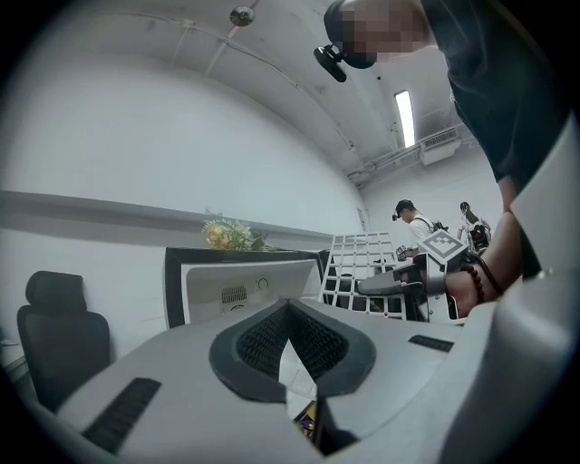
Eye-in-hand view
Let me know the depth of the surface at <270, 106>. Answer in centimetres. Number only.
142.7
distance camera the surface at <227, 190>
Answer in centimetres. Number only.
79.6
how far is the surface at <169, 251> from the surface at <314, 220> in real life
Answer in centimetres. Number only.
130.5
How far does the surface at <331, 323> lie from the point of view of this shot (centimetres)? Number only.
6.3
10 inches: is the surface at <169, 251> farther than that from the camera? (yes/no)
No
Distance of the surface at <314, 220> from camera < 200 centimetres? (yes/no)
Yes
